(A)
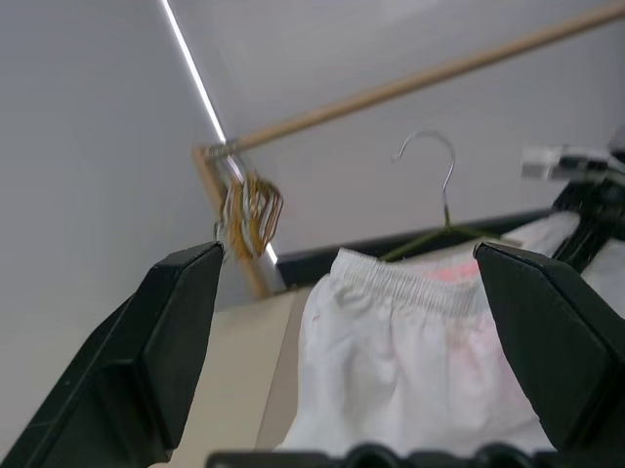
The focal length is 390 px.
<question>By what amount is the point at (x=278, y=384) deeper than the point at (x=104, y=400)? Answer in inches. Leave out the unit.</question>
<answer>18.9</answer>
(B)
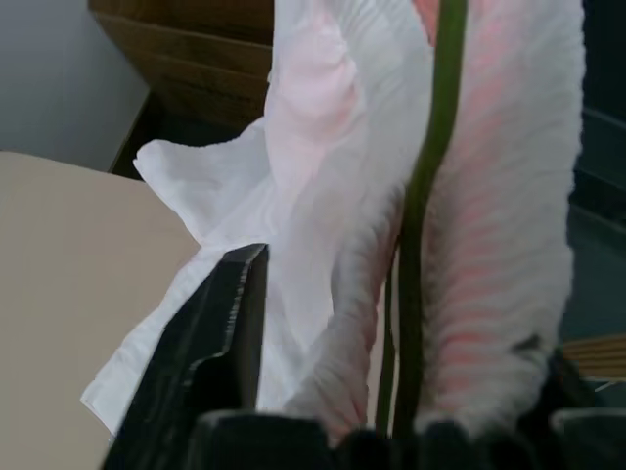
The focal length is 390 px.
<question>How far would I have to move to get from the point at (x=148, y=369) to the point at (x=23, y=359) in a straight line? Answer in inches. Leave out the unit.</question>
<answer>11.5</answer>
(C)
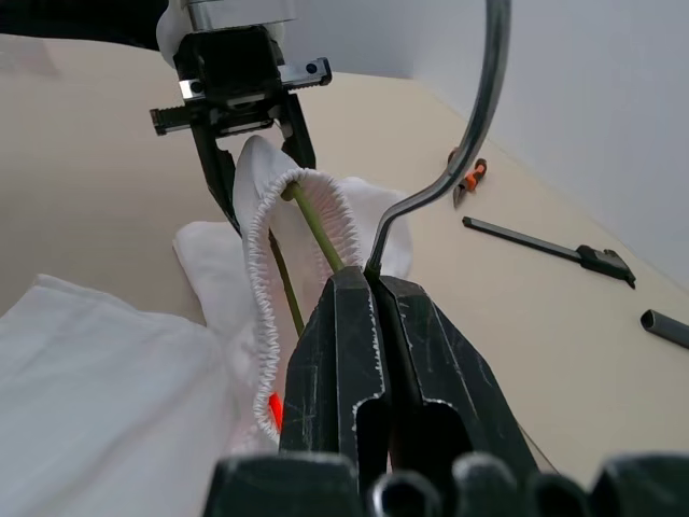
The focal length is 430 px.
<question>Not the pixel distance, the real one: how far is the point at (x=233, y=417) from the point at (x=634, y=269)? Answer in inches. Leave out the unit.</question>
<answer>20.9</answer>
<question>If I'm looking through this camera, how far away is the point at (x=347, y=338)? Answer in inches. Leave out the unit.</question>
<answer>2.6</answer>
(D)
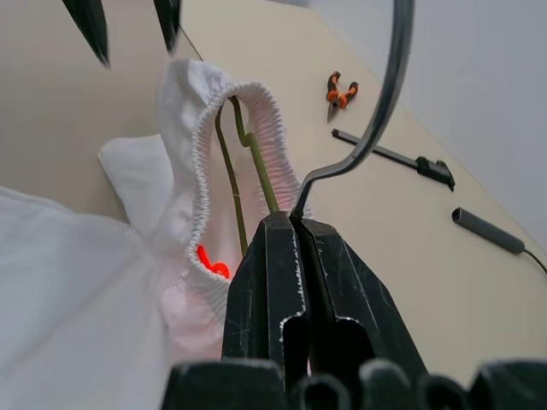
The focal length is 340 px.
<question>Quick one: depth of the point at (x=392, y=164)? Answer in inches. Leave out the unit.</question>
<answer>20.6</answer>
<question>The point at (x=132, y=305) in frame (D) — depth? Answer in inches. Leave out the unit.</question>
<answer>9.9</answer>
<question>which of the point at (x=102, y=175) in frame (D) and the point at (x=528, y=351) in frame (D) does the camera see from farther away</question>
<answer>point at (x=528, y=351) in frame (D)</answer>
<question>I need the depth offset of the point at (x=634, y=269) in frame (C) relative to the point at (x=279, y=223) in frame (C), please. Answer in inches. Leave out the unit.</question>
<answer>14.7</answer>
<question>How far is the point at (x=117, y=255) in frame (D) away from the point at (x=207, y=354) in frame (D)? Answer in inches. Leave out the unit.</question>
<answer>4.5</answer>
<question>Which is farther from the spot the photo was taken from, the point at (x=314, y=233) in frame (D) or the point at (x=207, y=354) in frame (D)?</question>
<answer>point at (x=207, y=354) in frame (D)</answer>
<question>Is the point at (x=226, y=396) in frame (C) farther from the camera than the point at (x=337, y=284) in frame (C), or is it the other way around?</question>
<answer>point at (x=226, y=396) in frame (C)</answer>
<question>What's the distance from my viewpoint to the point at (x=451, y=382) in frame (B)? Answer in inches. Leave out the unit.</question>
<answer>3.2</answer>
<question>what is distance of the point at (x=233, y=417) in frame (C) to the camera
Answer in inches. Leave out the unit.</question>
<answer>9.5</answer>
